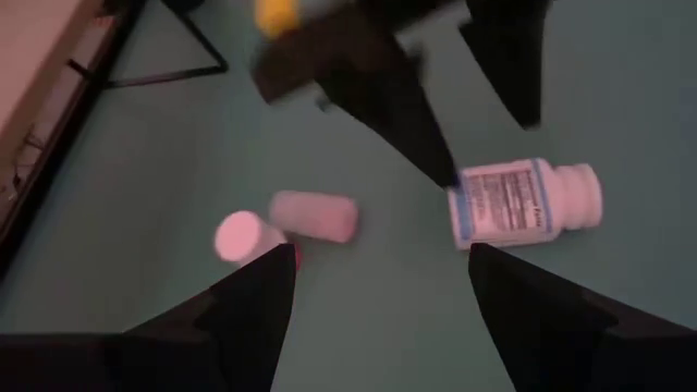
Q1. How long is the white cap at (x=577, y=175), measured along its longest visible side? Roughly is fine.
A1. 37 millimeters

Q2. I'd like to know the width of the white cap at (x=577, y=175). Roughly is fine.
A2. 21 millimeters

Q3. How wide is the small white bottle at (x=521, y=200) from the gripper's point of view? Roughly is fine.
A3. 52 millimeters

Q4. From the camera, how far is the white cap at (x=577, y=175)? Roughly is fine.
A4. 207 millimeters

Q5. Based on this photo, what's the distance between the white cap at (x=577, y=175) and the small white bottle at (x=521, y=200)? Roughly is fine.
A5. 36 millimeters

